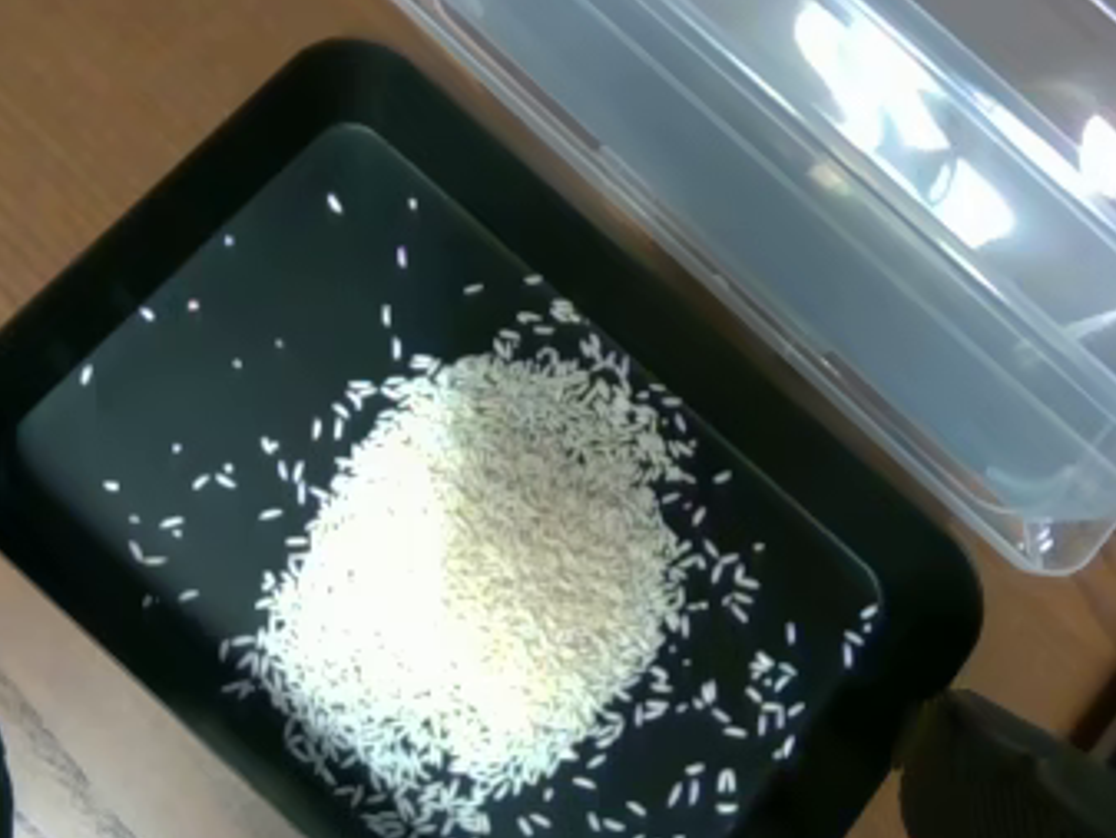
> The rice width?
~11.5 cm
